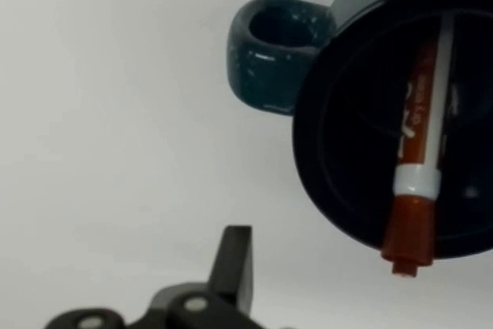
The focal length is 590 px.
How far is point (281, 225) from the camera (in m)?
0.338
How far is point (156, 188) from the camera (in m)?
0.332
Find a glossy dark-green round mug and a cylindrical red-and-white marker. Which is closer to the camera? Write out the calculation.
Glossy dark-green round mug: pixel (321, 57), depth ≈ 19.6 cm
Cylindrical red-and-white marker: pixel (407, 250), depth ≈ 21.6 cm
Depths: 19.6 < 21.6
Closer: glossy dark-green round mug
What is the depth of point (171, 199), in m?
0.335
